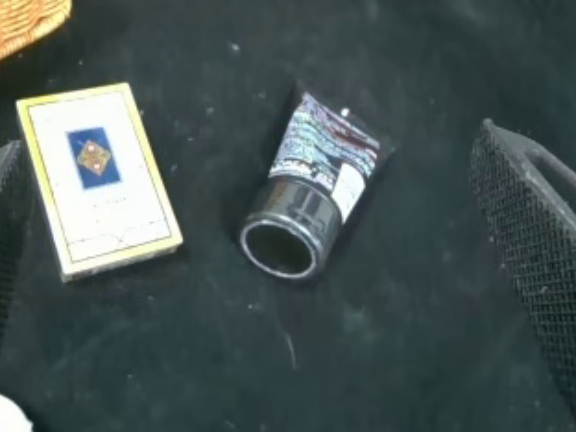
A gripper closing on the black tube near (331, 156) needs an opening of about 4.6 centimetres.
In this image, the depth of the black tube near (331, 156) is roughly 33.2 centimetres.
